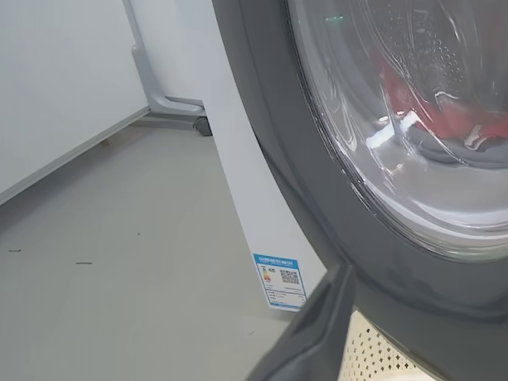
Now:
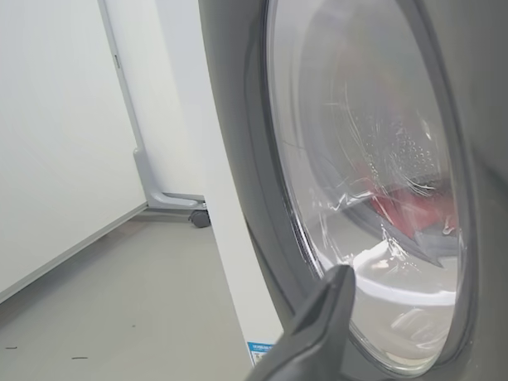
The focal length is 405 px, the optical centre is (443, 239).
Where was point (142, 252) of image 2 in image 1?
[146, 159]
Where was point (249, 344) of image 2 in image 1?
[255, 257]
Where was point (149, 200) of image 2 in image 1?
[151, 104]
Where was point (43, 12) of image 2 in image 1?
out of view
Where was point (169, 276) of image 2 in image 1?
[174, 185]
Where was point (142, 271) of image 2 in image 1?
[146, 178]
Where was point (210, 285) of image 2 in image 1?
[216, 196]
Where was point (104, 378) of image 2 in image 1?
[108, 285]
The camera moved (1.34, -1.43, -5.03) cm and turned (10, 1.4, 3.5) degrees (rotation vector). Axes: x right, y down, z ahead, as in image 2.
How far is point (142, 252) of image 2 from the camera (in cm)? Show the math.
Same point in image 1: (146, 159)
Lens distortion: too large to triangulate
Depth ≈ 106.2 cm
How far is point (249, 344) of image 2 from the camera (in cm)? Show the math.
Same point in image 1: (255, 257)
Lens distortion: small
Corrected for the turn = (255, 257) rotated by (-10, -1.4, -3.5) degrees = (241, 342)
Shift in x = 241 - 249 = -8 px, too small to triangulate
Depth ≈ 59.2 cm
